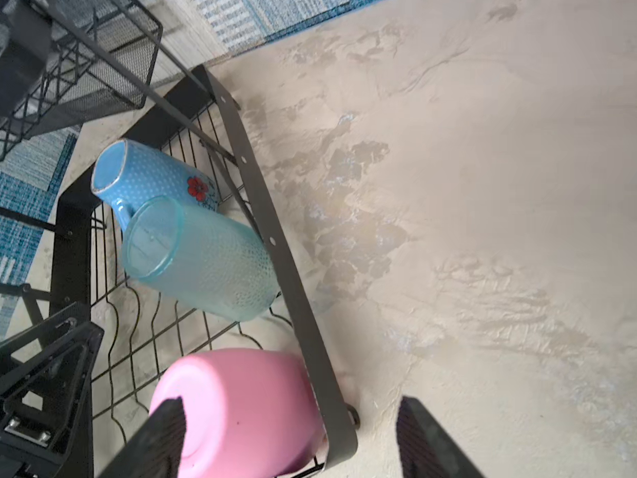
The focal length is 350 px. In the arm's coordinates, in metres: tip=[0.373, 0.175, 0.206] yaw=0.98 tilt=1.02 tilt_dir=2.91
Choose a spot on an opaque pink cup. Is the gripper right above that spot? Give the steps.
Opaque pink cup: at (255, 433)
Going straight down, the gripper lands at: (426, 418)
Offset right in the picture ≈ -0.074 m
Offset up in the picture ≈ -0.008 m
Picture right, in the arm's axes = (cos(yaw), sin(yaw)) = (cos(0.98), sin(0.98)) = (0.557, 0.830)
Picture up, in the arm's axes = (-sin(yaw), cos(yaw)) = (-0.830, 0.557)
Move = offset right × picture right + offset up × picture up = -0.074 × (0.557, 0.830) + (-0.008) × (-0.830, 0.557) = (-0.035, -0.066) m
Goal = tip + move = (0.373, 0.175) + (-0.035, -0.066) = (0.338, 0.109) m
Distance to move = √((-0.035)² + (-0.066)²) = 0.075 m
Lined up (within 0.02 m)? 0.075 ≥ 0.02, so no
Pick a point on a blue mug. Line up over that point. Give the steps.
Blue mug: at (135, 174)
Going straight down, the gripper lands at: (426, 418)
Offset right in the picture ≈ -0.202 m
Offset up in the picture ≈ 0.183 m
Picture right, in the arm's axes = (cos(yaw), sin(yaw)) = (cos(0.98), sin(0.98)) = (0.557, 0.830)
Picture up, in the arm's axes = (-sin(yaw), cos(yaw)) = (-0.830, 0.557)
Move = offset right × picture right + offset up × picture up = -0.202 × (0.557, 0.830) + 0.183 × (-0.830, 0.557) = (-0.264, -0.066) m
Goal = tip + move = (0.373, 0.175) + (-0.264, -0.066) = (0.109, 0.109) m
Distance to move = √((-0.264)² + (-0.066)²) = 0.272 m
Lined up already (within 0.02 m)? 0.272 ≥ 0.02, so no
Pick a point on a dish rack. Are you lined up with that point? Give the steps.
Dish rack: at (43, 52)
Going straight down, the gripper lands at: (426, 418)
Offset right in the picture ≈ -0.119 m
Offset up in the picture ≈ 0.156 m
Picture right, in the arm's axes = (cos(yaw), sin(yaw)) = (cos(0.98), sin(0.98)) = (0.557, 0.830)
Picture up, in the arm's axes = (-sin(yaw), cos(yaw)) = (-0.830, 0.557)
Move = offset right × picture right + offset up × picture up = -0.119 × (0.557, 0.830) + 0.156 × (-0.830, 0.557) = (-0.196, -0.012) m
Goal = tip + move = (0.373, 0.175) + (-0.196, -0.012) = (0.177, 0.163) m
Distance to move = √((-0.196)² + (-0.012)²) = 0.196 m
Lined up (within 0.02 m)? 0.196 ≥ 0.02, so no
